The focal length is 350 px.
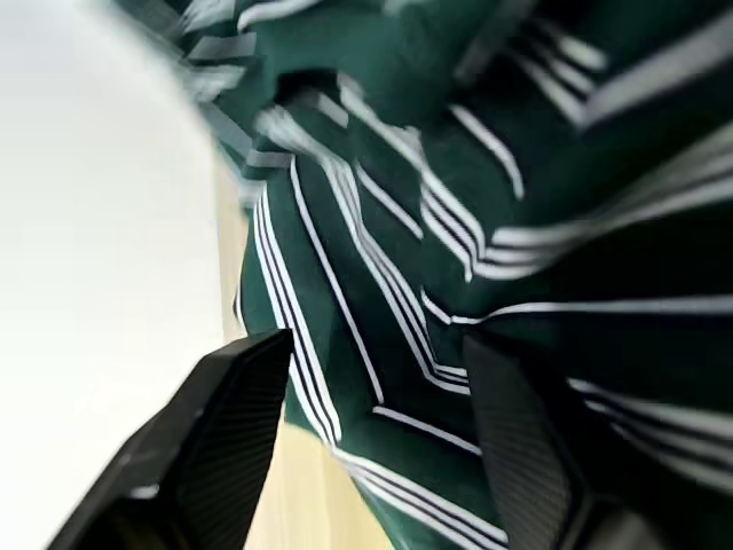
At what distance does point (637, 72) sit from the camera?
0.246 ft

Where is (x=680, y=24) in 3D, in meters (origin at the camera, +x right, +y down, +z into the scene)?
(0.056, -0.050, 0.061)

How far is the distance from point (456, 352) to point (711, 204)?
6.3cm

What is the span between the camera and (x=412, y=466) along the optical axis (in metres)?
0.103

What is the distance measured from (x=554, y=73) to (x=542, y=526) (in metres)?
0.098

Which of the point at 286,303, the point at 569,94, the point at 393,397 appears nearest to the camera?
the point at 569,94

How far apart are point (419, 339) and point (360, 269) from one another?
35 millimetres

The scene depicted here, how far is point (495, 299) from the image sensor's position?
89 mm

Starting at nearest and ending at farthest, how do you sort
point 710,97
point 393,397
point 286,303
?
point 710,97, point 393,397, point 286,303

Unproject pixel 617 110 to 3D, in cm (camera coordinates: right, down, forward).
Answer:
(5.5, -4.2, 7.8)

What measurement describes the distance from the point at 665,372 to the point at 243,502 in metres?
0.087

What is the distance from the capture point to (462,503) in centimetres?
9.2

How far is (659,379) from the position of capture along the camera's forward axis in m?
0.068

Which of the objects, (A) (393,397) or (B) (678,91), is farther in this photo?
(A) (393,397)

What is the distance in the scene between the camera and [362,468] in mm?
115

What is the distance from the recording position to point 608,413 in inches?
2.92

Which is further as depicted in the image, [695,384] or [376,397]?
[376,397]

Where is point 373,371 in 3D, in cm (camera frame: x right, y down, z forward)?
(0.1, 2.6, 12.4)

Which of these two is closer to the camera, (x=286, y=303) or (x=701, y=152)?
(x=701, y=152)

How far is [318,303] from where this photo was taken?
5.58 inches

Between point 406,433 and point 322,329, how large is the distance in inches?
2.02

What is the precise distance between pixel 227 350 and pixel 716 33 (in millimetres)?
111

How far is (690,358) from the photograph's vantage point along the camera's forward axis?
6.5 centimetres
